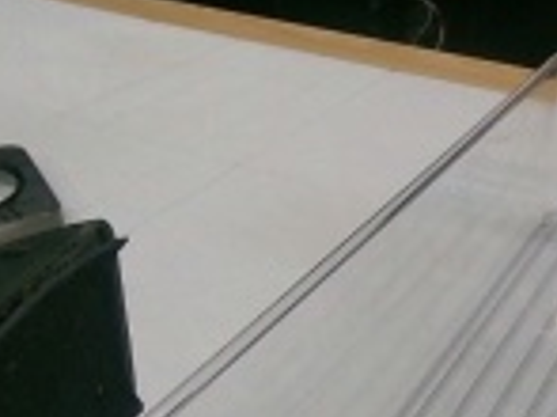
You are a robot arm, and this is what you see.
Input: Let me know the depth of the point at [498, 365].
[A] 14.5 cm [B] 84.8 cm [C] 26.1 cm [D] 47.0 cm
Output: C
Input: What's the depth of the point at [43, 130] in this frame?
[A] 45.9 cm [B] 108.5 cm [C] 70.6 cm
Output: A
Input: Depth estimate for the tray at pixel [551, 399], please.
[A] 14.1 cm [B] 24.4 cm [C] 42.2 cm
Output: B
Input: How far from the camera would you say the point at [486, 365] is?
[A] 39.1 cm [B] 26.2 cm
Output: B
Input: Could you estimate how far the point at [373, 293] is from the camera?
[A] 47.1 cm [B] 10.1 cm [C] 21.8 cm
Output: C
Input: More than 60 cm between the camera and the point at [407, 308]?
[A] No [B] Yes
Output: A
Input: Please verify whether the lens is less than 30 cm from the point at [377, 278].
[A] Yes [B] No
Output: A
